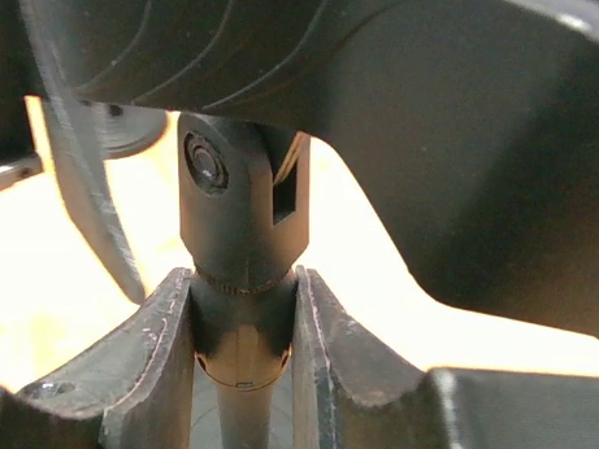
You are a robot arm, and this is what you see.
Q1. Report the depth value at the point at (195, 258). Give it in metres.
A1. 0.117m.

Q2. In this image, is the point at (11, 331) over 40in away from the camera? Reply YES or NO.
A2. NO.

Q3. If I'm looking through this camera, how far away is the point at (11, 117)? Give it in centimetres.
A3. 21.1cm.

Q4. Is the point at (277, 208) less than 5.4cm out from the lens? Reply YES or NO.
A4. NO.

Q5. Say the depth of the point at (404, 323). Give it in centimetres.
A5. 46.3cm.

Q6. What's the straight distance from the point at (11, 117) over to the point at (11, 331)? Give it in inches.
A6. 11.8in.

